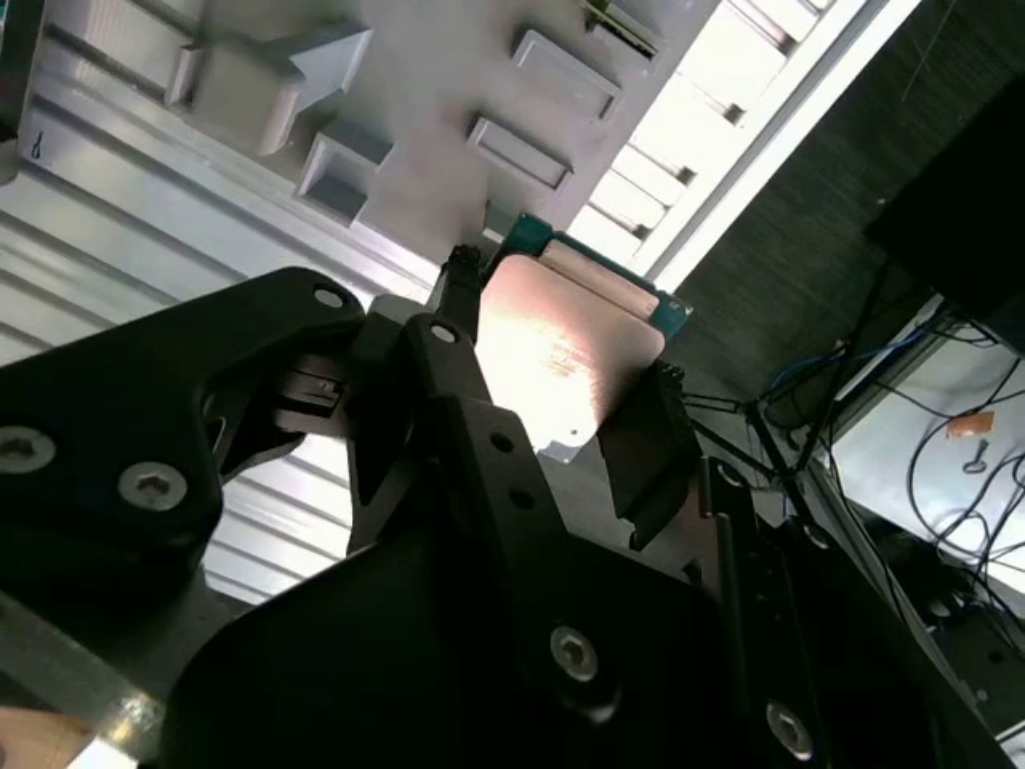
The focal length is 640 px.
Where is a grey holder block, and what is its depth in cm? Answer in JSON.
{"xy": [593, 95], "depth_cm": 32.1}
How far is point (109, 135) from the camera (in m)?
0.352
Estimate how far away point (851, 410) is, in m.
1.305
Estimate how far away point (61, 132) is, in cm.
35.1
